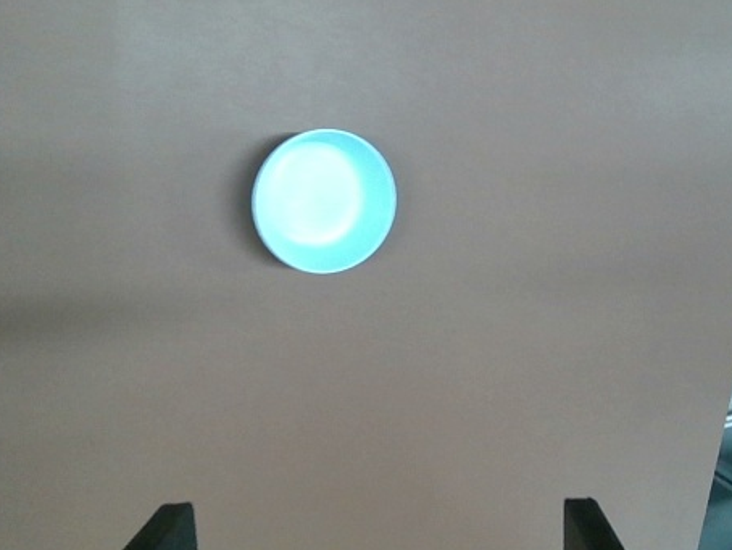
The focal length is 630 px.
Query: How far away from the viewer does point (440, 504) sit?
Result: 27.6 in
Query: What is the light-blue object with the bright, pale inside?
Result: It looks like a small bowl.
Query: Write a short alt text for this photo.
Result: Lone bowl on a plain surface between gripper tips
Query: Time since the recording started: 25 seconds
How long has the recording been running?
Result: 25 seconds
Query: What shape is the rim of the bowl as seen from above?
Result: The rim is round.
